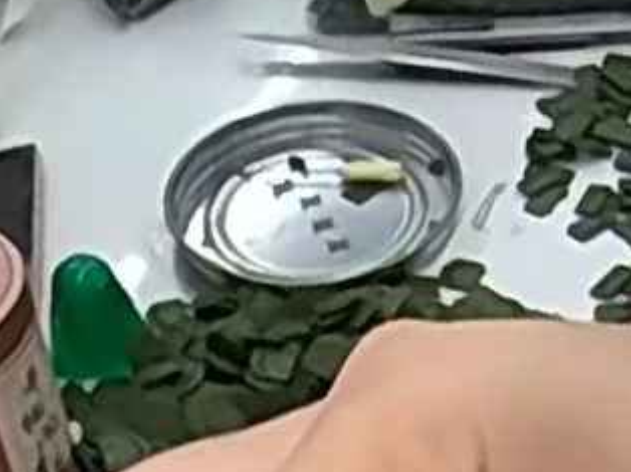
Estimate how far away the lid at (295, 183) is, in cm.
43.3
